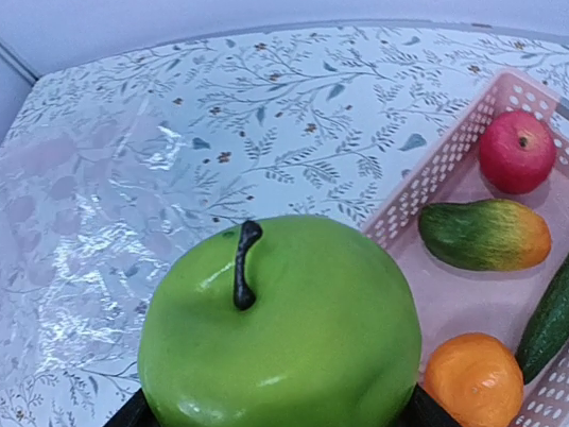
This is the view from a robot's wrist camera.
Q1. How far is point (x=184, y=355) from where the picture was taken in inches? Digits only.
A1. 2.7

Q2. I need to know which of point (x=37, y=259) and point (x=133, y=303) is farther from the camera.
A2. point (x=37, y=259)

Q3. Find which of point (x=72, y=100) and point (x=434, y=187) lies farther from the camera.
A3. point (x=72, y=100)

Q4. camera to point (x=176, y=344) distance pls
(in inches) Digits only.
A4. 2.8

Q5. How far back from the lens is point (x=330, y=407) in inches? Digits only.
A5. 2.5

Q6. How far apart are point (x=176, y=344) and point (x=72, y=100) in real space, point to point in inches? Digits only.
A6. 27.4

